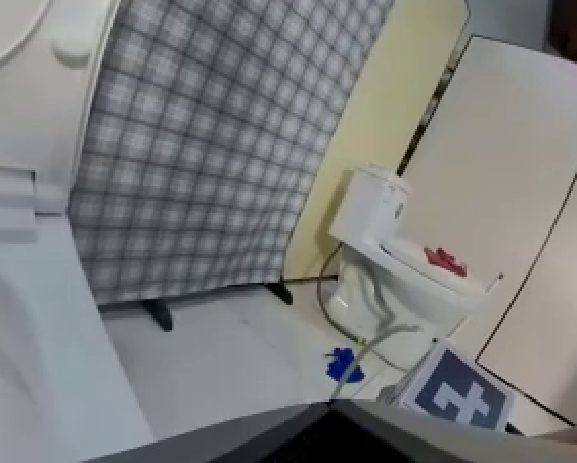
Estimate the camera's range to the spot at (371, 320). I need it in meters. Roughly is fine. 1.23 meters
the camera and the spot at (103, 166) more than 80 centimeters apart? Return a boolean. false
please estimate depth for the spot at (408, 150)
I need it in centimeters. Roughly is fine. 166 centimeters
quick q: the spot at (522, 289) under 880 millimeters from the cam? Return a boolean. false
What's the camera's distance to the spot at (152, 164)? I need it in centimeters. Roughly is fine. 68 centimeters
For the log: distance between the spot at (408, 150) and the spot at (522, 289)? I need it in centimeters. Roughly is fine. 99 centimeters
